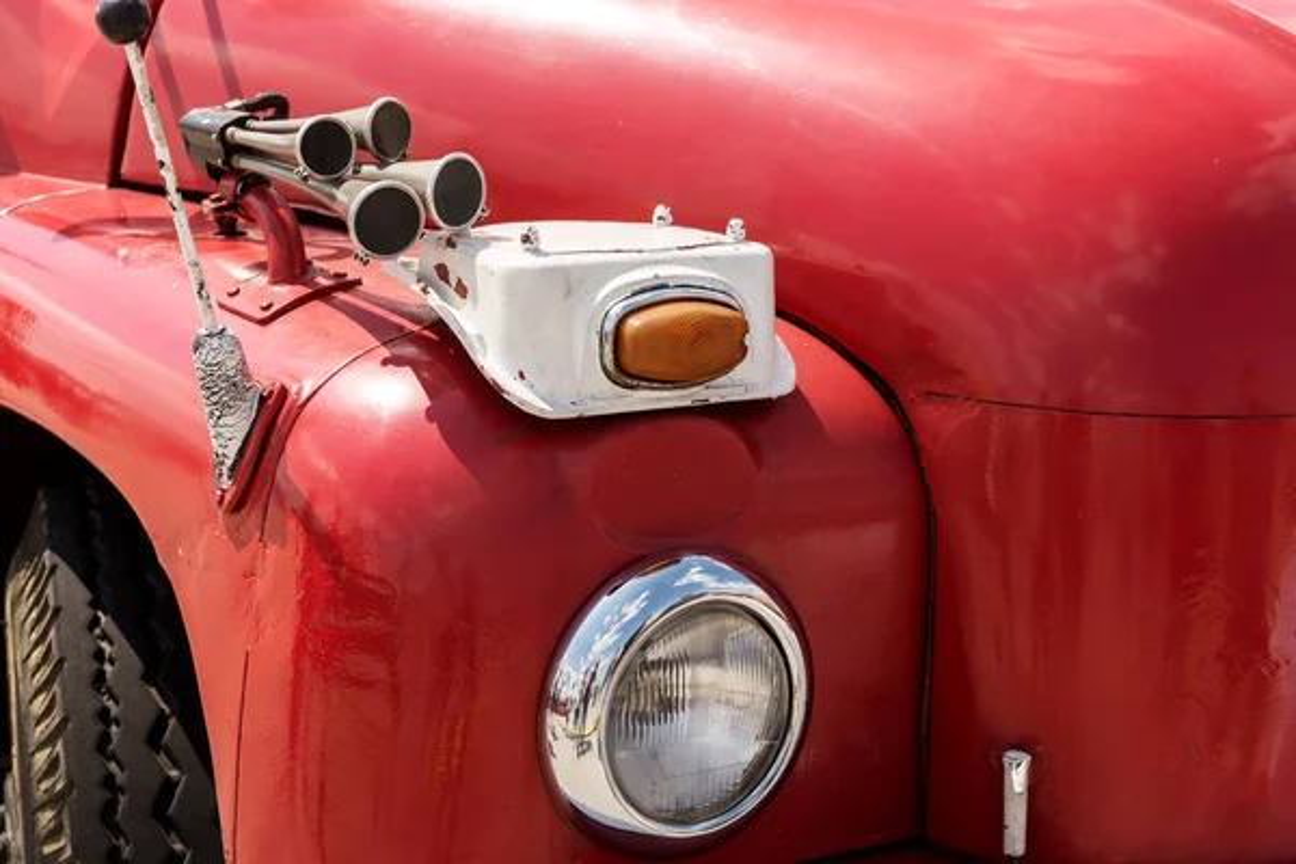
### Determine the physical width of the headlight bezel. In m, please.
I'd put it at 0.23m.

### Any idea how wide the horn mounting bracket is (m)?
About 0.09m.

### Which of these is closer to the viewer: the horn mounting bracket or the headlight bezel?
The headlight bezel sits closer.

### In this picture, how far from the camera is the chrome air horn seen at (x=338, y=171) (m)?
It's roughly 1.87m from the lens.

### I'm curious how long the amber turn signal light is. In m, please.
0.10m or so.

